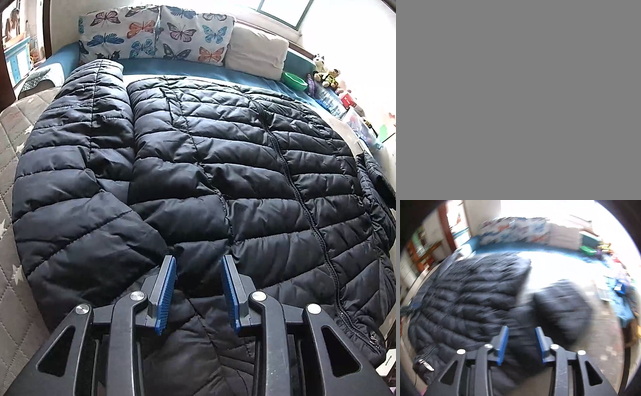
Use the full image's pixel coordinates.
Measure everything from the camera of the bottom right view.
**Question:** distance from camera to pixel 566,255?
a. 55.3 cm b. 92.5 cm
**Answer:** b. 92.5 cm

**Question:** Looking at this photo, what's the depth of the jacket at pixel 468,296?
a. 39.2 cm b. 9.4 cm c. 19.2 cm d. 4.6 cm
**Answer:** c. 19.2 cm

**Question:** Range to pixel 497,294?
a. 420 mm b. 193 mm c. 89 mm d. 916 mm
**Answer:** b. 193 mm

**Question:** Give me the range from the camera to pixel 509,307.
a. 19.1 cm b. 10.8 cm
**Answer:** a. 19.1 cm

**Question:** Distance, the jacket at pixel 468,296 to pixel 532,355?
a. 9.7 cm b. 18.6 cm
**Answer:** b. 18.6 cm

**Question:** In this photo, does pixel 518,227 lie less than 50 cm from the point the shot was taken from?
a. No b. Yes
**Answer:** a. No

